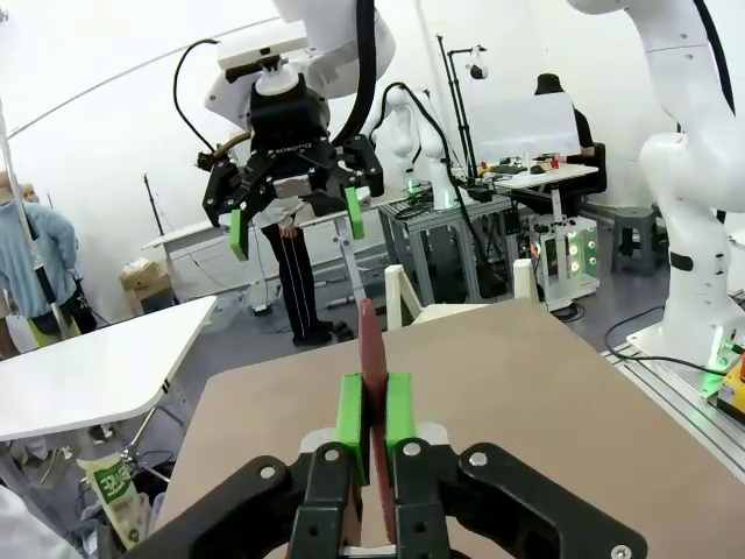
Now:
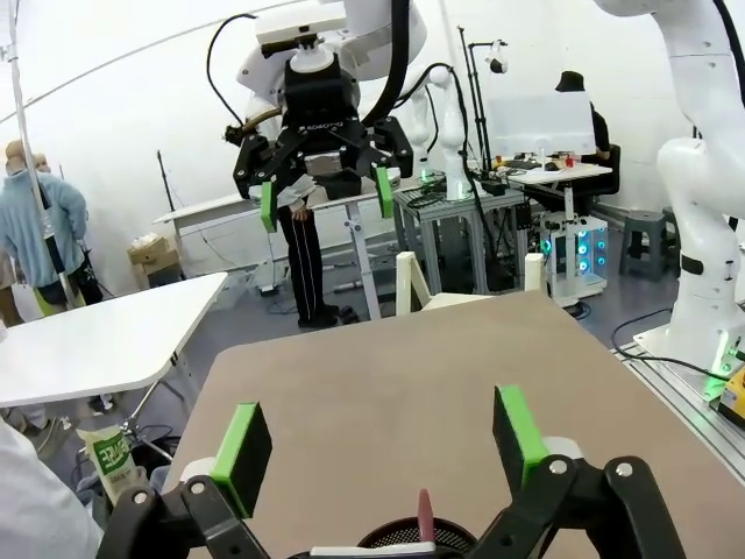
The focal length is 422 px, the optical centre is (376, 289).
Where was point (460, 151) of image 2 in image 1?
[443, 161]
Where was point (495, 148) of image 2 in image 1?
[480, 154]
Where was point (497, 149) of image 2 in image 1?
[482, 155]
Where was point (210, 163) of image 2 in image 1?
[197, 184]
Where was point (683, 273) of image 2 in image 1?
[673, 270]
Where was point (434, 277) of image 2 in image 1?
[426, 288]
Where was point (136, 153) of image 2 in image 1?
[122, 178]
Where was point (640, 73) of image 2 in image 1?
[621, 70]
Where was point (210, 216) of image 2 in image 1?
[199, 238]
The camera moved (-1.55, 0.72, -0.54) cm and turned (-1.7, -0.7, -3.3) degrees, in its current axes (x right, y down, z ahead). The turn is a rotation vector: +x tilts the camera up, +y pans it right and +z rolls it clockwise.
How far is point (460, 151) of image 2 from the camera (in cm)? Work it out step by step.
In image 1: (443, 161)
Lens distortion: small
With the camera's turn undone = (443, 161) rotated by (1.7, 0.7, 3.3) degrees = (457, 151)
Disparity in x = 457 - 460 = -3 px, too small to triangulate
Depth by eye ≈ 216.0 cm
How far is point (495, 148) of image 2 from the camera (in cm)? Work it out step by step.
In image 1: (480, 154)
Lens distortion: too large to triangulate
Depth by eye ≈ 250.5 cm
